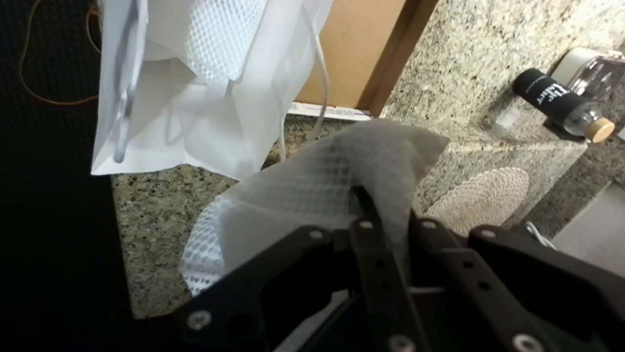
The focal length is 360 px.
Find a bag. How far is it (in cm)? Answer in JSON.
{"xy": [204, 127], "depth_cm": 36.9}
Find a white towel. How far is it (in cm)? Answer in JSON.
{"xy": [313, 181], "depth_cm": 17.2}
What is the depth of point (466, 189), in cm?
91.9
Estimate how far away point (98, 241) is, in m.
1.576
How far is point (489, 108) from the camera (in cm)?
90.1
